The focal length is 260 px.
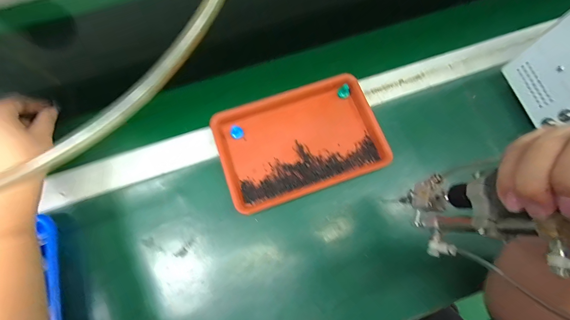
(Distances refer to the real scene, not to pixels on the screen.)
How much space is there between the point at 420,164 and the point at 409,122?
71 millimetres

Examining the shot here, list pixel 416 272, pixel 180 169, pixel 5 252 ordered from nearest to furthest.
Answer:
1. pixel 5 252
2. pixel 416 272
3. pixel 180 169

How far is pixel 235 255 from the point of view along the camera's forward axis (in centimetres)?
35.9

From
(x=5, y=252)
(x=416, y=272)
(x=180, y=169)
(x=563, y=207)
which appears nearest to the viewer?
(x=563, y=207)

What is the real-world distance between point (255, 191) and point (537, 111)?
17.07 inches

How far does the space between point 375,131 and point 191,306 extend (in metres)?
0.348

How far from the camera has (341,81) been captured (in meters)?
0.412

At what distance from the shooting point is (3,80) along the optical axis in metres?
0.982

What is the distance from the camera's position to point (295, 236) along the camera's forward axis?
1.211ft

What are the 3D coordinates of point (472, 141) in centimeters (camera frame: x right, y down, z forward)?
(28.3, -2.8, 39.8)

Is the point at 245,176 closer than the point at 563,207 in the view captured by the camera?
No

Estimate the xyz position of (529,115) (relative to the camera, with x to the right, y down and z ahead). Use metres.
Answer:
(0.371, -0.068, 0.400)

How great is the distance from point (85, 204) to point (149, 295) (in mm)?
159

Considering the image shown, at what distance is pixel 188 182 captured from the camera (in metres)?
0.387

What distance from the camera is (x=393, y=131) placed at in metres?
0.408

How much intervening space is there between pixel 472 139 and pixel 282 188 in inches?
11.69

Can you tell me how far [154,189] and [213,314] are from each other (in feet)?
0.625

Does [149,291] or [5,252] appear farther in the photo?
[149,291]

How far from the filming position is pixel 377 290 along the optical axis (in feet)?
1.154

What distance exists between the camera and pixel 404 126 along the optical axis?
1.351 feet

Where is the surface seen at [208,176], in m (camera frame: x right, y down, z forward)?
(-0.113, 0.025, 0.388)

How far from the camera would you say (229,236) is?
36.5 centimetres
